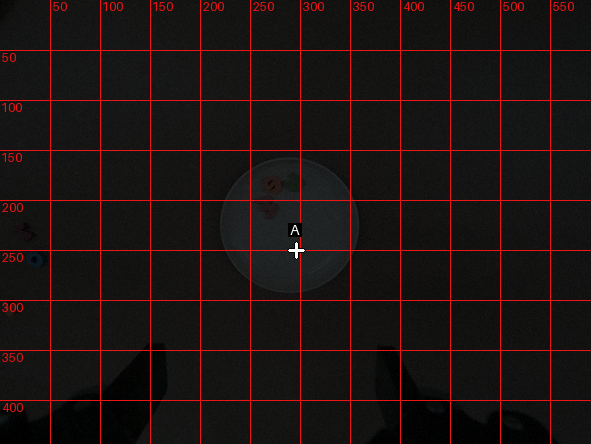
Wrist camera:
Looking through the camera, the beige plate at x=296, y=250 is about 54.1 centimeters away.
